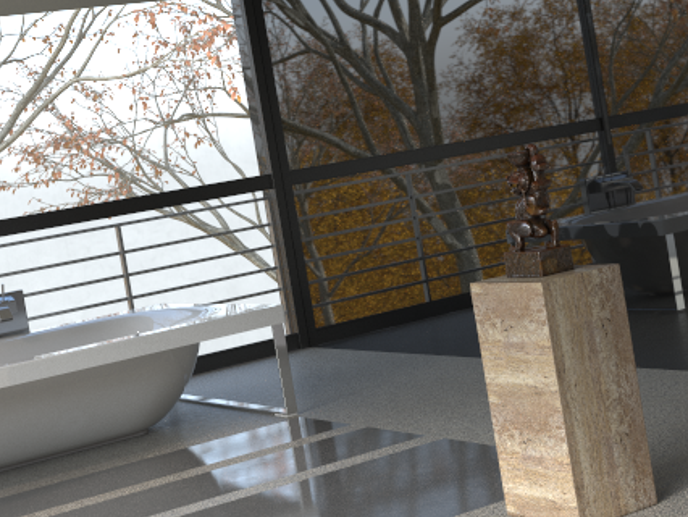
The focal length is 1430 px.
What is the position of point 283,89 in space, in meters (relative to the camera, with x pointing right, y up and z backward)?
(-0.36, 1.00, -8.46)

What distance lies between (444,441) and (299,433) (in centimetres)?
83

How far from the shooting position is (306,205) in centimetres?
848

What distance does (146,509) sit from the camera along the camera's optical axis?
201 inches

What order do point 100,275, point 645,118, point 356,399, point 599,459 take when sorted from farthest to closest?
point 100,275 > point 356,399 > point 645,118 > point 599,459

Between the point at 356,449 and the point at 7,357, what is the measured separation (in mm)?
2208

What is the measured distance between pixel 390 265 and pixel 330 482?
2875 mm

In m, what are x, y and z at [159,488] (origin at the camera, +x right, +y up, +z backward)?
(-0.70, -0.87, -5.42)

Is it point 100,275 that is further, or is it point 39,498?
point 100,275

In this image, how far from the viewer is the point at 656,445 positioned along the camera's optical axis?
192 inches

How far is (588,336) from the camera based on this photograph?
13.3 ft

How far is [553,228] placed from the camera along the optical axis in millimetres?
4144

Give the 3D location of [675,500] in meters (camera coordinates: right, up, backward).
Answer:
(0.95, -0.69, -4.18)

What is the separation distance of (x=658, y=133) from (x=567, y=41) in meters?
0.64

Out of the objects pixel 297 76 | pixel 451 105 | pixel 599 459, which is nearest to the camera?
pixel 599 459

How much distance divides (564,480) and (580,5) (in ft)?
9.19

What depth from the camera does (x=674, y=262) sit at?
6.03 meters

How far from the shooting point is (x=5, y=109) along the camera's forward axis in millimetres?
9440

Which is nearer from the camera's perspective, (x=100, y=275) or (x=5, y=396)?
(x=5, y=396)

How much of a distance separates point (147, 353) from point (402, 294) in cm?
203

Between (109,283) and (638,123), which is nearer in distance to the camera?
(638,123)

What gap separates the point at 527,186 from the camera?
4.13 m

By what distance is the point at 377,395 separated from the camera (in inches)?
264
